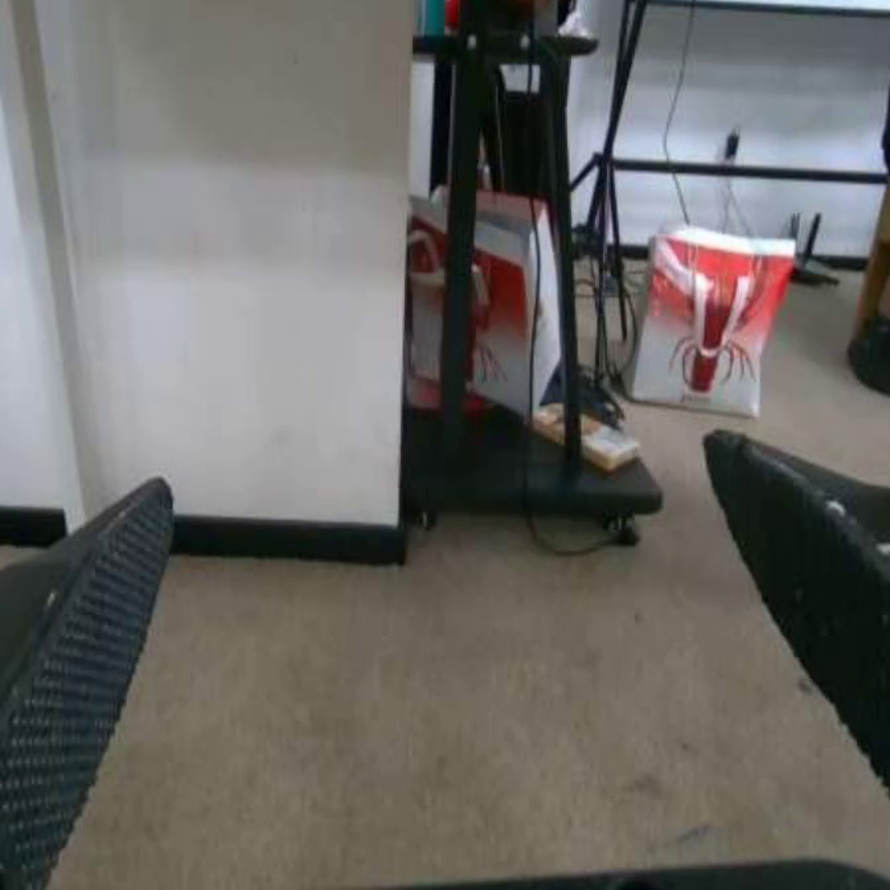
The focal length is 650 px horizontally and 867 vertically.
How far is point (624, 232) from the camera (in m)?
2.895
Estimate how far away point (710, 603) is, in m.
0.944
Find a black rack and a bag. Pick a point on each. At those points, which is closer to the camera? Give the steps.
Black rack: pixel (475, 462), depth ~ 107.1 cm
Bag: pixel (718, 286), depth ~ 144.6 cm
Depths: 107.1 < 144.6
Closer to the camera: black rack
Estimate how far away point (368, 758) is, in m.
0.698
